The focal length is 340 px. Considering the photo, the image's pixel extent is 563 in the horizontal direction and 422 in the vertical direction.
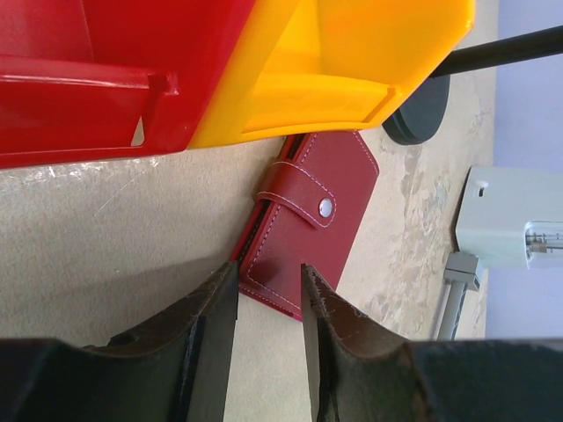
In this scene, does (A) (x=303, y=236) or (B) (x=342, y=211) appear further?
(B) (x=342, y=211)

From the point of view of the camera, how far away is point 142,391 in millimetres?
49

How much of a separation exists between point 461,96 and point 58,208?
400mm

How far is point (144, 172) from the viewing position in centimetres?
12.7

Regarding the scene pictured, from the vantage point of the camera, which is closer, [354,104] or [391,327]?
[354,104]

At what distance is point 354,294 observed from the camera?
9.69 inches

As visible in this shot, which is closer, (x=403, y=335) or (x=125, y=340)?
(x=125, y=340)

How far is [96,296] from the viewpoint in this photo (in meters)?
0.119

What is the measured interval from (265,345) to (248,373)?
1.6 centimetres

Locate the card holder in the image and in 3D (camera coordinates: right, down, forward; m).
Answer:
[312, 220], at (0.012, 0.003, 0.165)

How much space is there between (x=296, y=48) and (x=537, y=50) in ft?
0.516

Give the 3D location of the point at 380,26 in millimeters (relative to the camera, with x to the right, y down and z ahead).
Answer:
(45, -90, 163)

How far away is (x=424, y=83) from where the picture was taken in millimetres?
259

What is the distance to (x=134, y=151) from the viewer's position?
0.090 m

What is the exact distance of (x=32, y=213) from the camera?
103 mm

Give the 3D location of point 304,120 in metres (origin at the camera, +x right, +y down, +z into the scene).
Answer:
(0.007, -0.037, 0.136)

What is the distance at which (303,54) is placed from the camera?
17.8cm

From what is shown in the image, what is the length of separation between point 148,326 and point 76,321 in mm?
52
